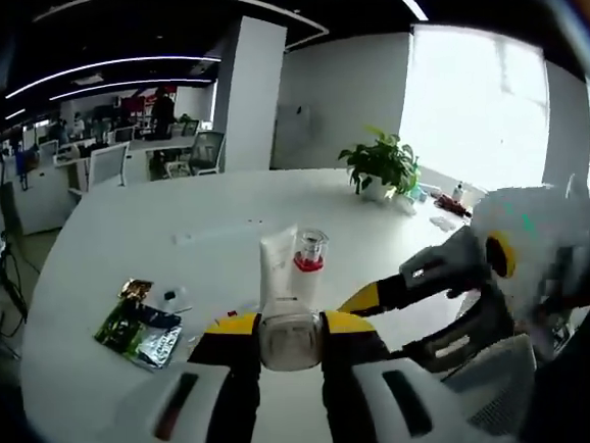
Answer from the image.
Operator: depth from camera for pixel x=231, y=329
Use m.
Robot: 0.089
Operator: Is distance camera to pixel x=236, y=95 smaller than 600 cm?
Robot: Yes
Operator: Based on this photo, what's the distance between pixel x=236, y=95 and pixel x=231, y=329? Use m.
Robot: 2.958
